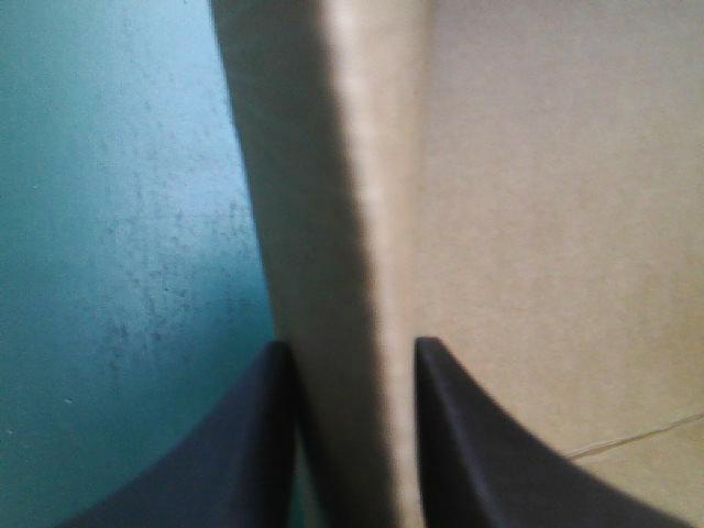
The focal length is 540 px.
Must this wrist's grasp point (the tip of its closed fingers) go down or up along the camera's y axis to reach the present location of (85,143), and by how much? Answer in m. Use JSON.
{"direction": "up", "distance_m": 0.087}

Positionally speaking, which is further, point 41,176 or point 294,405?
point 41,176

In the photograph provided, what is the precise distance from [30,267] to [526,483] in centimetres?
30.9

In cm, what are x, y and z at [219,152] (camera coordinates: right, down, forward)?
(-8.2, -5.4, 34.9)

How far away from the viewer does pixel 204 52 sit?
0.360m

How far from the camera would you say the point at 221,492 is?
0.066m

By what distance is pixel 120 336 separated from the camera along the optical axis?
1.019 ft

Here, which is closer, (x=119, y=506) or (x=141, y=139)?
(x=119, y=506)

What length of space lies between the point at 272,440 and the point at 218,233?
26.1 cm

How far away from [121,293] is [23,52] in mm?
155

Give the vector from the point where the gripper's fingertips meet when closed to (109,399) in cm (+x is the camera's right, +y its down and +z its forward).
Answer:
(-13.3, 5.9, 18.3)

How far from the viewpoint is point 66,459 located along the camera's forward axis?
29.1 cm

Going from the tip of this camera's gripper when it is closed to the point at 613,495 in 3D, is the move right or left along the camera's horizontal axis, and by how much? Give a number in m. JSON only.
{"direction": "right", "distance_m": 0.029}

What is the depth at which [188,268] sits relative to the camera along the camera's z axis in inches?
12.95

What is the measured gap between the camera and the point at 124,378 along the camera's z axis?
1.008ft

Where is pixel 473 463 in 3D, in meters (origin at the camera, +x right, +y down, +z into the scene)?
(0.016, 0.030, 0.071)

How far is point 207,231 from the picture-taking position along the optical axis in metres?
0.337

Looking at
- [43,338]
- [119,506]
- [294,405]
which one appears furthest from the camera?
[43,338]

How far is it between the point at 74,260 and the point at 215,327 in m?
0.088

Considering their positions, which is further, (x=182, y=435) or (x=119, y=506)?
(x=182, y=435)

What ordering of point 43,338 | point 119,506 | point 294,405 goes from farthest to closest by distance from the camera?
point 43,338, point 294,405, point 119,506

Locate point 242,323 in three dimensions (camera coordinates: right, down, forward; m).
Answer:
(-0.064, 0.053, 0.332)

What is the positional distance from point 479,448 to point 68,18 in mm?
363

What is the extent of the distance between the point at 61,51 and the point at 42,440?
0.225m

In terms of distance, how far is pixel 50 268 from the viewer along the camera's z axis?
1.007 ft

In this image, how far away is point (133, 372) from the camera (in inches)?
12.18

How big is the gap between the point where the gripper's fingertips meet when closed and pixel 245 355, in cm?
22.2
